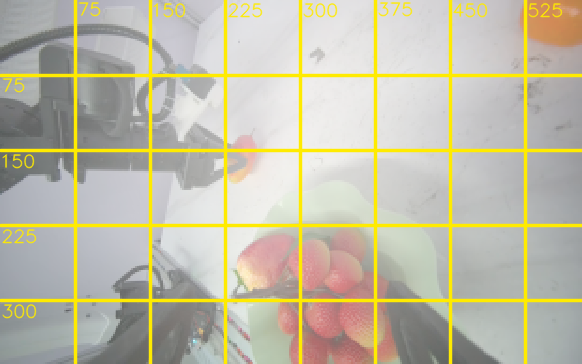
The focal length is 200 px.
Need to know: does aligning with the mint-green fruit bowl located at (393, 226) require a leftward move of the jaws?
no

